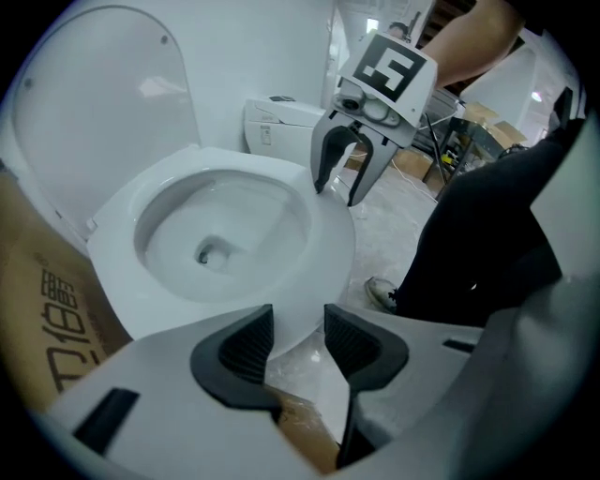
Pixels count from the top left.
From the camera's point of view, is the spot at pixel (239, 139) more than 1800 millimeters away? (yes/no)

No

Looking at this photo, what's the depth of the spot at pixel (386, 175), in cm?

126.0 centimeters

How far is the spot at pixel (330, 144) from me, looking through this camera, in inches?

6.4 inches

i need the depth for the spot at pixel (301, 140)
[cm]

62.2 centimeters

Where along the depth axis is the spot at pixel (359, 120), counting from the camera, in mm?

125 millimeters

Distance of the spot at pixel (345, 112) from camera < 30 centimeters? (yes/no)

Yes

